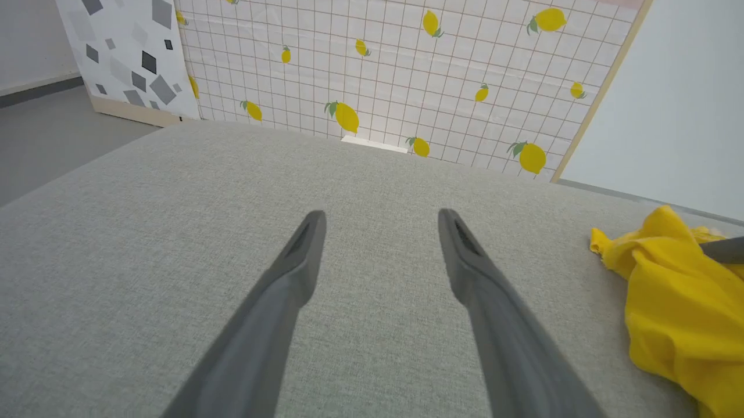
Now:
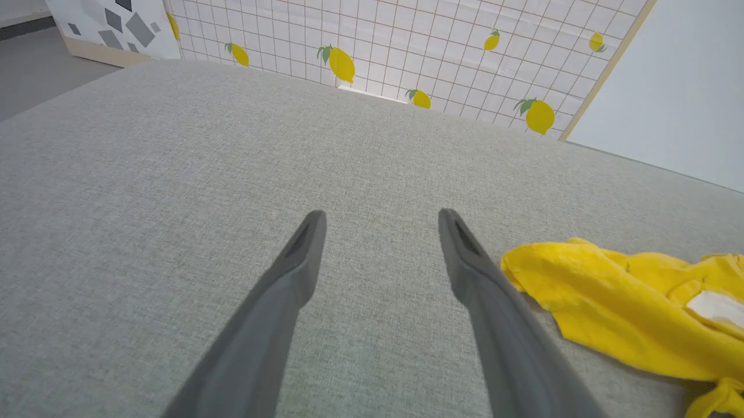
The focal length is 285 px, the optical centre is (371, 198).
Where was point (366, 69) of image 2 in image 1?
[369, 121]
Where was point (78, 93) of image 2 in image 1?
[126, 152]
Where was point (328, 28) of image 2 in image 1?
[334, 86]
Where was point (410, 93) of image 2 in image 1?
[410, 140]
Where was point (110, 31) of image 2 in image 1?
[135, 91]
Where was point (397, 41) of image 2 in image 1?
[396, 96]
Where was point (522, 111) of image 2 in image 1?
[515, 153]
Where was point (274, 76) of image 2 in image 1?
[293, 134]
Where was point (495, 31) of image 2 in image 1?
[484, 85]
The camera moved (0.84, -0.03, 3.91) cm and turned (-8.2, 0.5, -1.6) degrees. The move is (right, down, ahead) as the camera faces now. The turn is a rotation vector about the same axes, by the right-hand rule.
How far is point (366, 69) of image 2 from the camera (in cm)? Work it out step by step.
Same point in image 1: (369, 121)
Lens distortion: small
With the camera's turn undone = (369, 121) rotated by (8.2, -0.5, 1.6) degrees = (369, 75)
Disparity in y = 75 - 69 = 6 px, too small to triangulate
Depth: about 81.6 cm
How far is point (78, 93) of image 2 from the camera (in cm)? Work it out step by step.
Same point in image 1: (126, 152)
Lens distortion: too large to triangulate
Depth: about 28.2 cm
